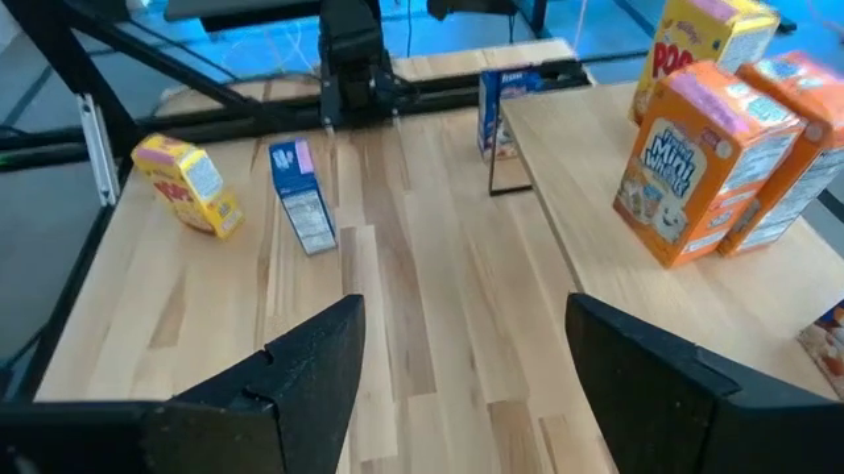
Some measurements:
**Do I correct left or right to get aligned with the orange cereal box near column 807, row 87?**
right

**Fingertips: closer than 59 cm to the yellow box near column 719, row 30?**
yes

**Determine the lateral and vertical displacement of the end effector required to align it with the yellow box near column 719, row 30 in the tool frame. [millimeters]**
201 mm to the right / 89 mm up

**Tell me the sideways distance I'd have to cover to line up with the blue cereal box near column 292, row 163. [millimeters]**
158 mm to the left

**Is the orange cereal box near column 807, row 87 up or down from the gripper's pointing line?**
up

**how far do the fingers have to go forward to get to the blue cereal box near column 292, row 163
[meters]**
0.356 m

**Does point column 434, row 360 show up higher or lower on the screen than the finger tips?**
lower

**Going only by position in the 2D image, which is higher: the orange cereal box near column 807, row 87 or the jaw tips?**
the orange cereal box near column 807, row 87

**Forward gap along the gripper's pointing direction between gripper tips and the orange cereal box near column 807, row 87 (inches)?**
6.6 in

